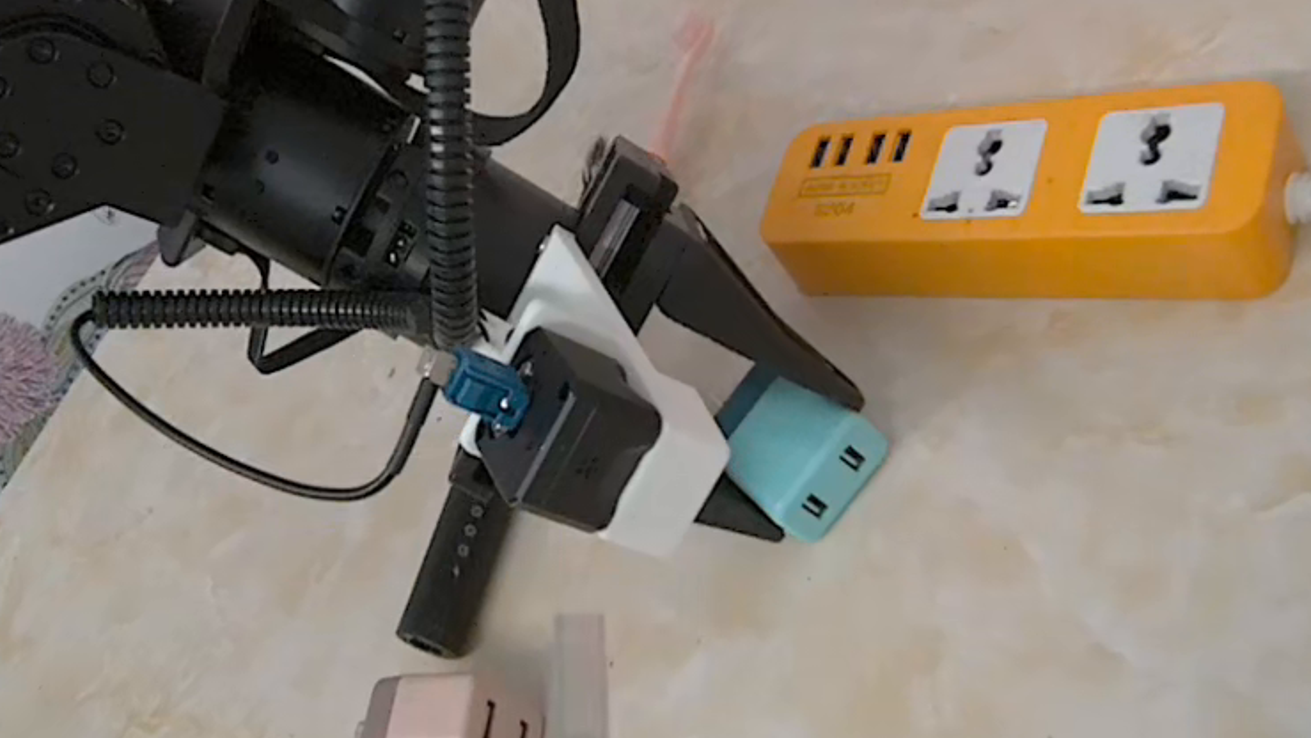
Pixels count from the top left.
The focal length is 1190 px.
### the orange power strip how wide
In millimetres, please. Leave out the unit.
56

